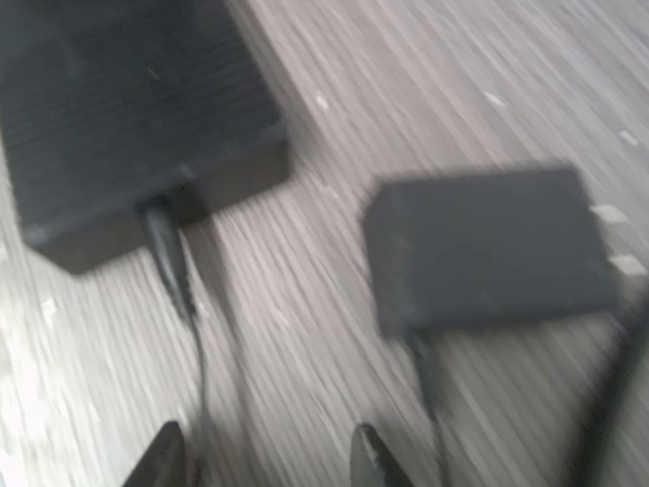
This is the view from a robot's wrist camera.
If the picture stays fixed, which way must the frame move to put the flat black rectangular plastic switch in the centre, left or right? left
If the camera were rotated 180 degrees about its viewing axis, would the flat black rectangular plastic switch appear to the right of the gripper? yes
